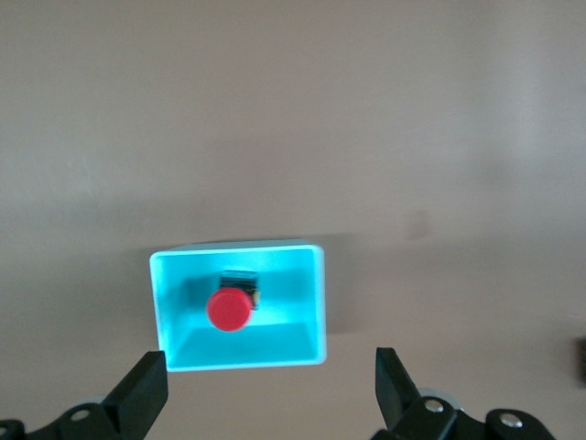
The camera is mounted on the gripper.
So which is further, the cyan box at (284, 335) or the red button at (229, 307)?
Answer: cyan box
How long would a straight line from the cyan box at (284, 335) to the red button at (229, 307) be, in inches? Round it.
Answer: 3
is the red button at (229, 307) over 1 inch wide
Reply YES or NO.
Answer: YES
